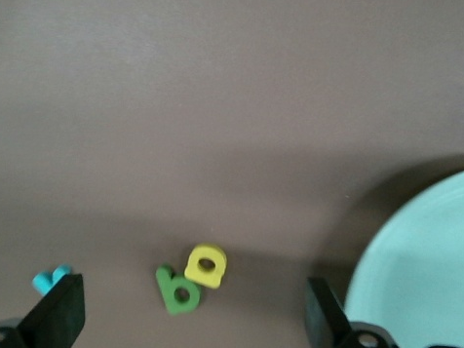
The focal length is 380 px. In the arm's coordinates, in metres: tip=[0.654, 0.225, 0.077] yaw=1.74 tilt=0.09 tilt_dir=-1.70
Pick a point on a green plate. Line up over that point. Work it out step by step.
Green plate: pixel (442, 276)
Spot straight below the gripper: (215, 231)
Offset right in the picture ≈ 0.136 m
Offset up in the picture ≈ -0.024 m
Picture right, in the arm's axes = (cos(yaw), sin(yaw)) = (cos(1.74), sin(1.74)) = (-0.168, 0.986)
Picture up, in the arm's axes = (-sin(yaw), cos(yaw)) = (-0.986, -0.168)
Move = offset right × picture right + offset up × picture up = 0.136 × (-0.168, 0.986) + (-0.024) × (-0.986, -0.168) = (0.001, 0.138) m
Target = tip + move = (0.654, 0.225) + (0.001, 0.138) = (0.655, 0.363) m
Length of the move = √(0.001² + 0.138²) = 0.138 m
Lined up before the move (within 0.02 m)? 0.138 ≥ 0.02, so no
